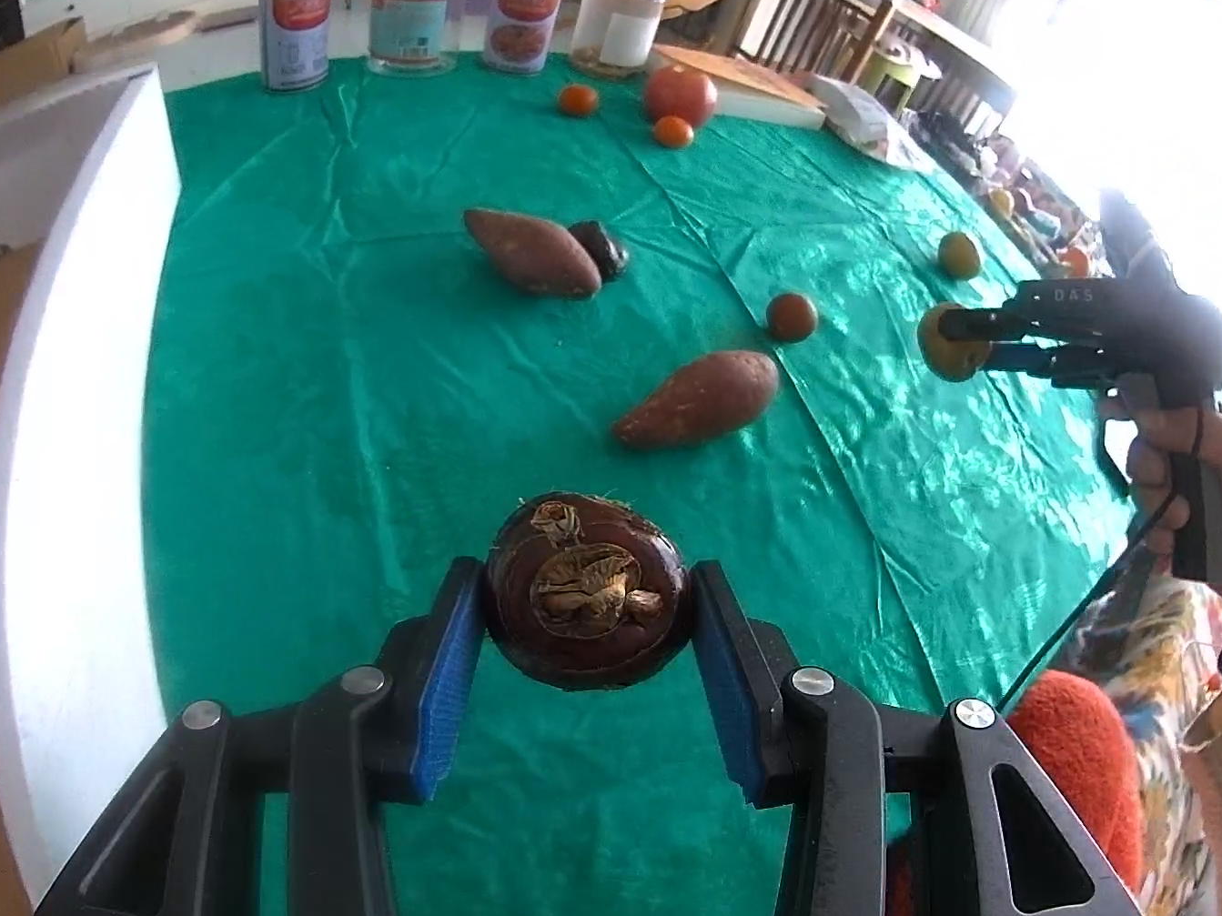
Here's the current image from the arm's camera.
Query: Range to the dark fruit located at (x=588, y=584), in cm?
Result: 10.2
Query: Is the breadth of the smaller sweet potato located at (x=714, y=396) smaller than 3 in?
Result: Yes.
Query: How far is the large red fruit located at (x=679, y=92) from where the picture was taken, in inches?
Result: 17.0
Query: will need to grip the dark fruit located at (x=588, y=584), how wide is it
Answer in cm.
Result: 3.8
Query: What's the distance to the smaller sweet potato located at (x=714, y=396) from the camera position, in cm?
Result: 25.3
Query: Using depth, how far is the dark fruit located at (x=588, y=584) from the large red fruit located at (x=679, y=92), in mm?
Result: 475
